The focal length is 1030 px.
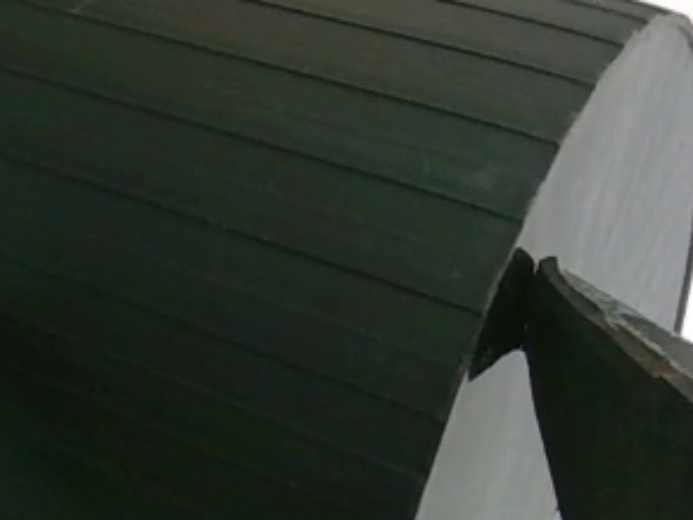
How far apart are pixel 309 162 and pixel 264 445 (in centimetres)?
4.0

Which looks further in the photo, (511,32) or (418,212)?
(511,32)

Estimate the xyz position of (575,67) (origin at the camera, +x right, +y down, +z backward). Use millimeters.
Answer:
(34, -29, -157)

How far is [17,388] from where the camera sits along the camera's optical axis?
14.7 cm

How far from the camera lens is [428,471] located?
129mm

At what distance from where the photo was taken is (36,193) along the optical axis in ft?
0.506

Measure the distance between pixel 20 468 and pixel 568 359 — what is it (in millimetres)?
77

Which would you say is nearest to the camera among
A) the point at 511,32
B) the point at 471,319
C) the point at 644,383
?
the point at 644,383

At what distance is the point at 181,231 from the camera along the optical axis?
0.481 feet

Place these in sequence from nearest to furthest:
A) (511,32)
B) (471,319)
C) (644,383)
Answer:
(644,383), (471,319), (511,32)

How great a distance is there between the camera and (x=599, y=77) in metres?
0.154

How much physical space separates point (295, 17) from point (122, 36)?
0.029 m

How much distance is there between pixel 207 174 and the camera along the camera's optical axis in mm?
149

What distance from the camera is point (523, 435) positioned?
0.170m

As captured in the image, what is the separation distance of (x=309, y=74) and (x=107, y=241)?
0.040 metres

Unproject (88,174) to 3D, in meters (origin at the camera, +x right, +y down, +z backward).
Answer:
(-0.040, -0.013, -0.154)

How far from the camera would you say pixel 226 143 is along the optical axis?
15.1 cm

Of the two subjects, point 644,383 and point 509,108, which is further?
point 509,108

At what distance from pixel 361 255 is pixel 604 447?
3.9 centimetres

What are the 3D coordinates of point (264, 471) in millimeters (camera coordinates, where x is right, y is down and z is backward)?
(-11, 27, -134)

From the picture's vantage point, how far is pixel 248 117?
0.153m

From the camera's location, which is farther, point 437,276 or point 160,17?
point 160,17

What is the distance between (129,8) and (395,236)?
2.61 inches
